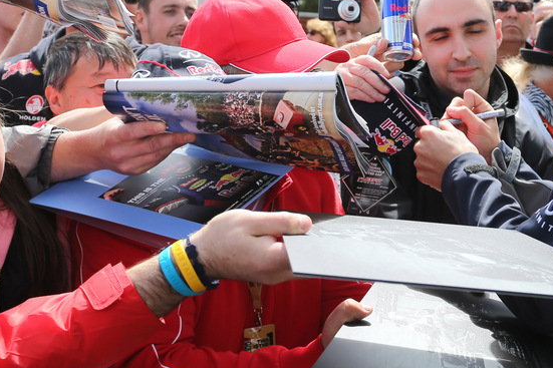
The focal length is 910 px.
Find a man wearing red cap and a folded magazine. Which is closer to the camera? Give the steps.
Man wearing red cap: at (239, 317), depth ≈ 121.7 cm
Folded magazine: at (277, 121), depth ≈ 92.5 cm
Compare the depths: 92.5 < 121.7
Closer: folded magazine
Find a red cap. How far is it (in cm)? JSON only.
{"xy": [255, 34], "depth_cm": 145.4}
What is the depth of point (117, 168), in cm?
116.3
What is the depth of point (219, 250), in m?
0.880
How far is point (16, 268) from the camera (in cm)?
113.2
